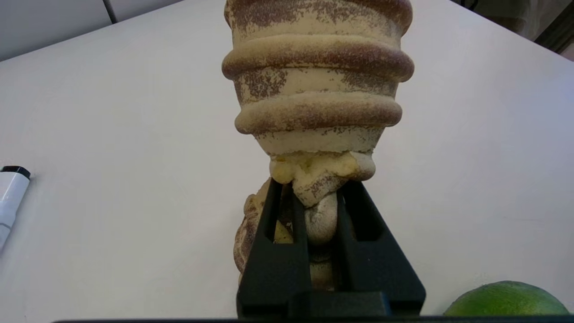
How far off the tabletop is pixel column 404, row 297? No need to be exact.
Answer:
Its height is 112 mm.
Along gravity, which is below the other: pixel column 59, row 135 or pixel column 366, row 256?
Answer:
It's pixel column 59, row 135.
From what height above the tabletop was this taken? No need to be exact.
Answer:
The camera is at 180 mm.
